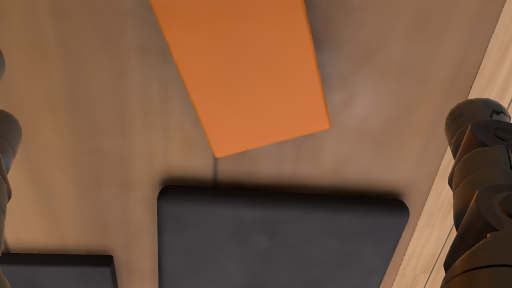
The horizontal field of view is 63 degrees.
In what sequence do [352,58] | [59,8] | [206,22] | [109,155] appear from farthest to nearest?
[109,155] > [352,58] > [59,8] > [206,22]

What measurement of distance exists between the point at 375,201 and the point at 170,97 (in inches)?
5.56

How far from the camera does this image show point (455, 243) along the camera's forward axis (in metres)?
0.089

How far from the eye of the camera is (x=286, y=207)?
0.830 ft

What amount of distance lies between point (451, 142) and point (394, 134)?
12.4 cm

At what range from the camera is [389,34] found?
8.36 inches

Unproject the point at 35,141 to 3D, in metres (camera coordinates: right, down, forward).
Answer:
(-0.126, -0.001, 0.239)

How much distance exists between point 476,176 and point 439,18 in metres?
0.139

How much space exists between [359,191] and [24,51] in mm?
208

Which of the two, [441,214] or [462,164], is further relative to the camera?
[441,214]

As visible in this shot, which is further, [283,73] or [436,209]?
[436,209]

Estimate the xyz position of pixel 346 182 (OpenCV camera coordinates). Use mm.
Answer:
(58, 24, 265)

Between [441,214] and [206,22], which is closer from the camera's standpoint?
[206,22]

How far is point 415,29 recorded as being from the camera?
0.694 feet

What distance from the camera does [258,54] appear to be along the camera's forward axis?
0.180m

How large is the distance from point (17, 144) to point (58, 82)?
0.346 ft

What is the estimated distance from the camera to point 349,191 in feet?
0.883

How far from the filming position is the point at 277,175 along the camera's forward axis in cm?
26.0

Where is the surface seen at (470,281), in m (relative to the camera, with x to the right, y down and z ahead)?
(0.035, 0.023, 0.069)

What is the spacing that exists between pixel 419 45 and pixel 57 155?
0.211m

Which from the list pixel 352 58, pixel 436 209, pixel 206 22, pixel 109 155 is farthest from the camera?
pixel 436 209

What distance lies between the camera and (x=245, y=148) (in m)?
0.206

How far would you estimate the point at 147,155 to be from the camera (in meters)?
0.247
